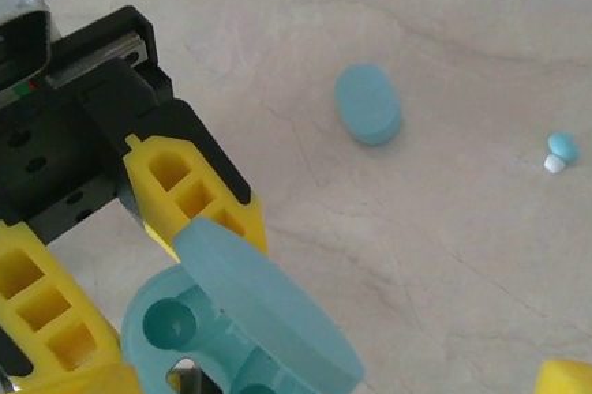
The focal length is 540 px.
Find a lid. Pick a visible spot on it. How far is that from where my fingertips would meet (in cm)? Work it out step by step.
Where the fingertips would meet: at (336, 390), depth ≈ 9.3 cm
Lid: at (239, 278), depth ≈ 12.0 cm
Forward = object depth − fingertip depth = 12.0 − 9.3 = 2.7 cm
Right of the fingertips ≈ -2.1 cm
Down from the fingertips ≈ -1.5 cm
Total distance = √(forward² + right² + down²) = √(2.7² + (-2.1)² + (-1.5)²) = 3.7 cm
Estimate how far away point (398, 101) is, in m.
0.401
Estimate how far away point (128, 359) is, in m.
0.140
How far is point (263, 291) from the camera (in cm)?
12.4
